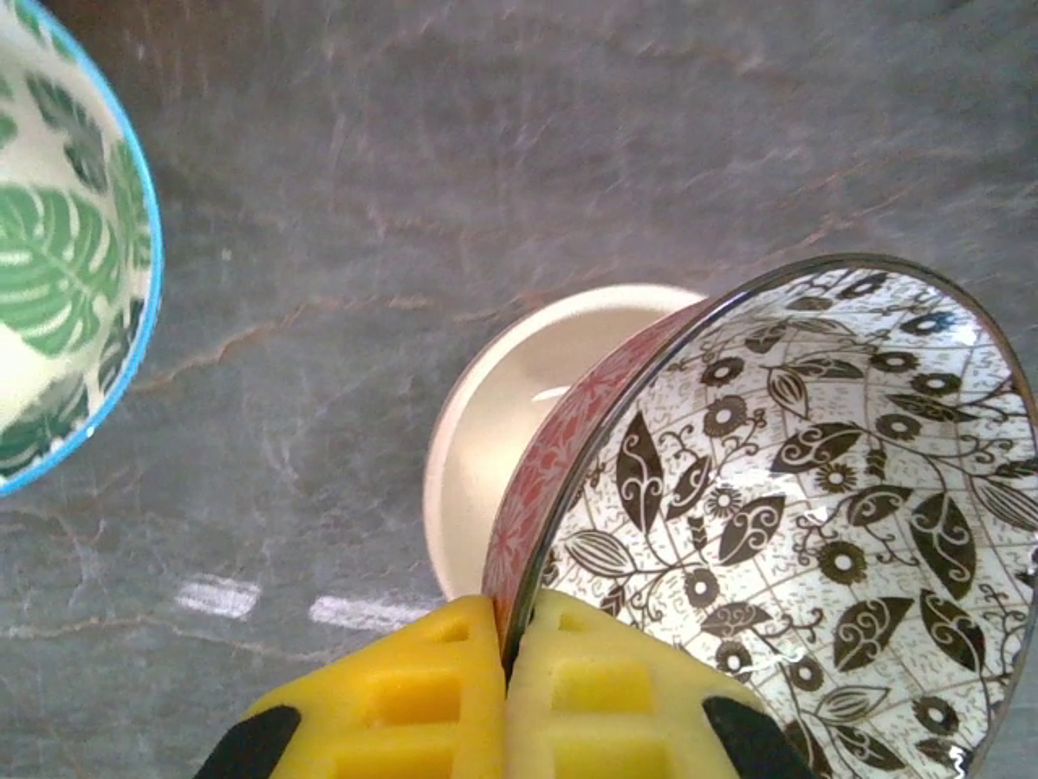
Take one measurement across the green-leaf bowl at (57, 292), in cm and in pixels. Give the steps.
Physical span: about 8.3 cm
Opposite edges: (81, 47), (81, 443)
Span in pixels = 443 - 47 = 396 px
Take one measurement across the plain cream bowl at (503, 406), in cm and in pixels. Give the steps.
Physical span: about 8.6 cm
Opposite edges: (427, 539), (621, 284)
Span in pixels = sqrt((621 - 427)^2 + (539 - 284)^2) = 320 px
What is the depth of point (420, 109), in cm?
21.6
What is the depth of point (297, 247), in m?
0.212
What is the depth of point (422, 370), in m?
0.223
